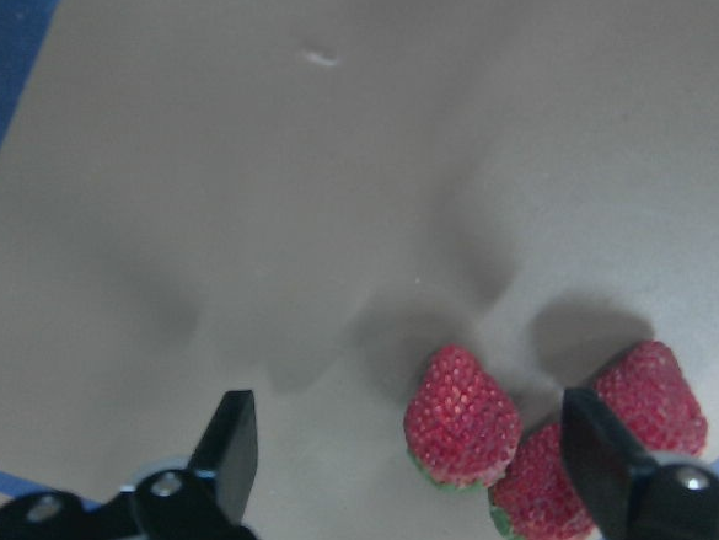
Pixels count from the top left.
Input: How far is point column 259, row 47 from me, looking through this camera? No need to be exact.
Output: about 12 cm
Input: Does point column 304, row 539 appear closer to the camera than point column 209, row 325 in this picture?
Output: no
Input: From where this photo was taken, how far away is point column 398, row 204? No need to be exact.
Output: about 14 cm
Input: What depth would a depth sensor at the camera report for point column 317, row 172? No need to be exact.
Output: about 13 cm
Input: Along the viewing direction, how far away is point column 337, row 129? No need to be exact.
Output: about 13 cm
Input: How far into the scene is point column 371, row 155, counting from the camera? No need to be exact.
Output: about 13 cm
